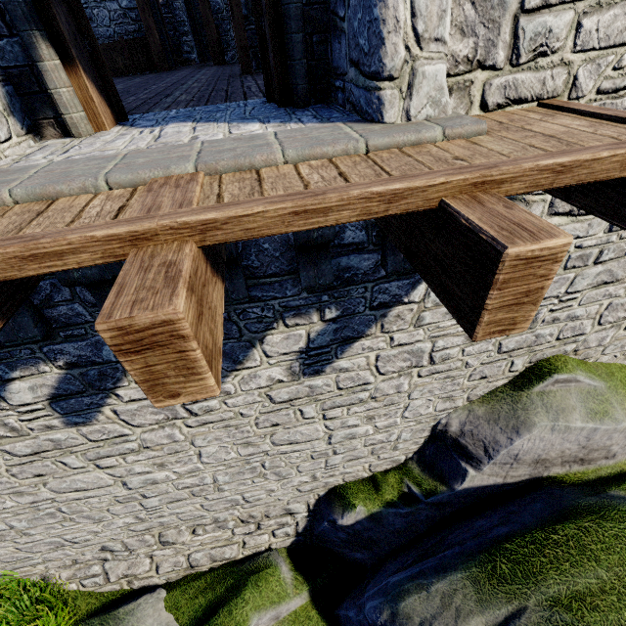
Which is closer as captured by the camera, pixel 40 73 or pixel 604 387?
pixel 40 73

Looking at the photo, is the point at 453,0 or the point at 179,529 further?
the point at 179,529

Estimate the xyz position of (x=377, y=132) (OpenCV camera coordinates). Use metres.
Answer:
(0.42, -1.20, 2.07)

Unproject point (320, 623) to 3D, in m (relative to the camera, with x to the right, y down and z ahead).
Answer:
(0.17, 7.00, 7.05)

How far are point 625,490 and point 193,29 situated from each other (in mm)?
22792

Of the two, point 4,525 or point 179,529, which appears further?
point 179,529

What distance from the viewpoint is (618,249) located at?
3.89 metres

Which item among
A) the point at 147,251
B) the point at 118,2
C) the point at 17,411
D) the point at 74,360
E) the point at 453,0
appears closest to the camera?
the point at 147,251

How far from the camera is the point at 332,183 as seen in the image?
1651 millimetres

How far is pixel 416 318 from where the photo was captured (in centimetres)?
399

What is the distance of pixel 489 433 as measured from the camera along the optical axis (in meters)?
5.62

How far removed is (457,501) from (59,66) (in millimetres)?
8652

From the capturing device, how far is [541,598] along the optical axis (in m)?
4.40

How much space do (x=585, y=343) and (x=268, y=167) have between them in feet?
19.5

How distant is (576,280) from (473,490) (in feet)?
14.7

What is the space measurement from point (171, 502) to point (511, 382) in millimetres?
6641

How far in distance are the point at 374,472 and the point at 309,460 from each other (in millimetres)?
1906

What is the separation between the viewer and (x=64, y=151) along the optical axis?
2.51 meters

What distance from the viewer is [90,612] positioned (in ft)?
22.9

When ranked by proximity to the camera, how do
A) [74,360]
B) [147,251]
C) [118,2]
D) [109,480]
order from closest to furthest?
1. [147,251]
2. [74,360]
3. [109,480]
4. [118,2]

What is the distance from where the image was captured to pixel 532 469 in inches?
227

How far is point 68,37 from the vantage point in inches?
104

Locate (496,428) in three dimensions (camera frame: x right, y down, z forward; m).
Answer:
(3.25, 2.05, 5.55)
